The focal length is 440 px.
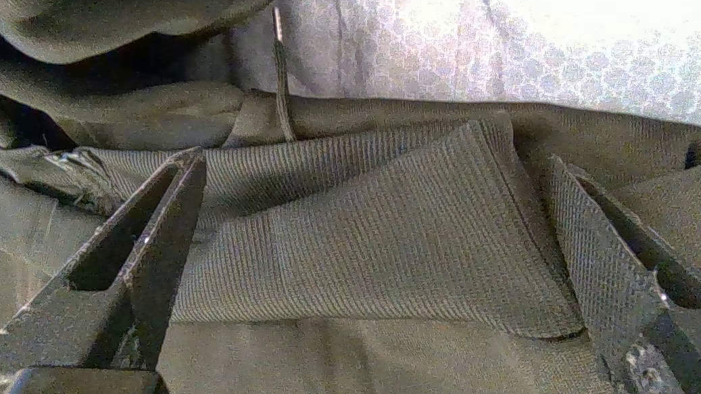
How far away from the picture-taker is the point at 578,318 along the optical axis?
0.374 ft

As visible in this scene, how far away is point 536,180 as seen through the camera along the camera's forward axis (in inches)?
5.76

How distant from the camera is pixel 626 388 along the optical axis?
79mm

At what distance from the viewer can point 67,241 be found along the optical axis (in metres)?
0.239

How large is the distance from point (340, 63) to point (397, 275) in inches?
4.17

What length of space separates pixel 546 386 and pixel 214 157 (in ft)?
0.463

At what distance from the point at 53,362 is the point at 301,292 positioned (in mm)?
94

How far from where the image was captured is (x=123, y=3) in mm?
133

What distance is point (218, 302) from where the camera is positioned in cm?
16.6

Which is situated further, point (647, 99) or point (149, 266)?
point (647, 99)

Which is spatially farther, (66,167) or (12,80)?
(66,167)

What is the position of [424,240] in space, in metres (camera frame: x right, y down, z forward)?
(0.022, 0.013, 0.130)

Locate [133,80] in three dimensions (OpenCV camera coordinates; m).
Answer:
(-0.091, -0.049, 0.178)

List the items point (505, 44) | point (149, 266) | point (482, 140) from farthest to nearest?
point (505, 44), point (482, 140), point (149, 266)

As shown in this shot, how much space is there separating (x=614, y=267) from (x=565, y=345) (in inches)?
1.83

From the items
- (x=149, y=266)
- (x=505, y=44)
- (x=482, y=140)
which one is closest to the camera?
(x=149, y=266)

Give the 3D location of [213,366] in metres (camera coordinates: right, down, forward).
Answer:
(-0.058, 0.072, 0.186)

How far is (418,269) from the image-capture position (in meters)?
0.133

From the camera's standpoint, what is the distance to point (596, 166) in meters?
0.143

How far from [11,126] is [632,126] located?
0.275 metres

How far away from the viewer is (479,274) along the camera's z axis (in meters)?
0.124

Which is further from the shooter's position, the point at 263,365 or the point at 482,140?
the point at 263,365

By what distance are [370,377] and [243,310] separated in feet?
0.188
